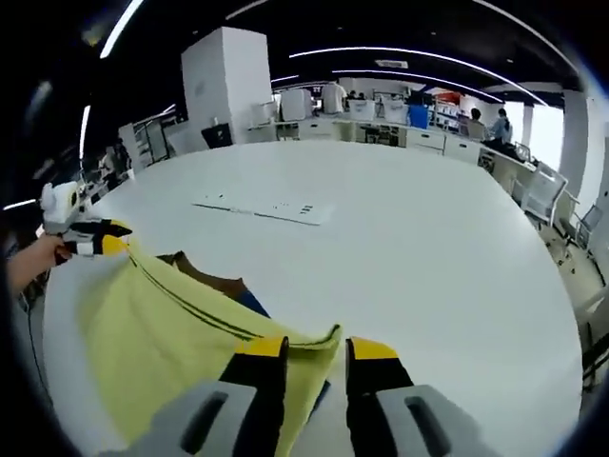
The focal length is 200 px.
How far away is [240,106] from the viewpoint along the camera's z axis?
212.0 centimetres

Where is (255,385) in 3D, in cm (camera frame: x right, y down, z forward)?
(-2.2, 5.4, 6.1)

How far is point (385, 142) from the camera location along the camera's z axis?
370.0cm

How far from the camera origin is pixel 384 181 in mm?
396

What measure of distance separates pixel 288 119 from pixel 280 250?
7.439ft

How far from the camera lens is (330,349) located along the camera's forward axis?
132 millimetres

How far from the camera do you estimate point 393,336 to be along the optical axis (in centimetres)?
14.5

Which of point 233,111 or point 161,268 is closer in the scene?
point 161,268

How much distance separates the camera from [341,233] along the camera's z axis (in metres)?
0.259

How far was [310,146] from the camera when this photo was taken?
0.707 m

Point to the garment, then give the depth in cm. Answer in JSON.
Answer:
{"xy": [163, 342], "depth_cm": 12.6}

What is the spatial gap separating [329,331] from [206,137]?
2.710 metres

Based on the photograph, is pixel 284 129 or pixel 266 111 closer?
pixel 266 111

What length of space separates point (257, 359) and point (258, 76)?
11.216 ft

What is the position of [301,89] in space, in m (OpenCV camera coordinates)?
(-0.137, -1.677, 1.702)

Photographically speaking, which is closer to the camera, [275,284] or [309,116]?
[275,284]

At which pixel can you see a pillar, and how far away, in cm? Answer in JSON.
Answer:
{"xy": [228, 87], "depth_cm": 183.2}

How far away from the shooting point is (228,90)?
6.112 feet

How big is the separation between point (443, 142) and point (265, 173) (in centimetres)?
186.5
